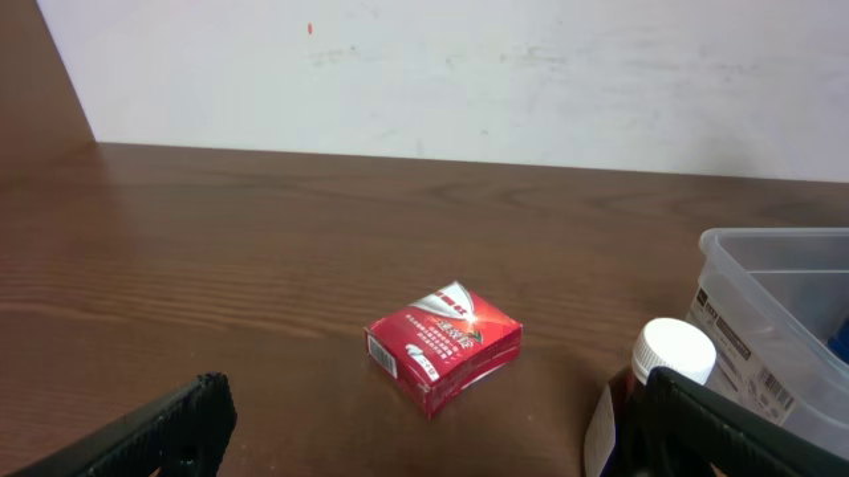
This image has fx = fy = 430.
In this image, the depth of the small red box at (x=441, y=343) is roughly 27.8 cm.
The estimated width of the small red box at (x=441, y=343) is 8.4 cm.
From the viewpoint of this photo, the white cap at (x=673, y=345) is 18.4 cm away.
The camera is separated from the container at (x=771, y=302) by 22.4 cm.
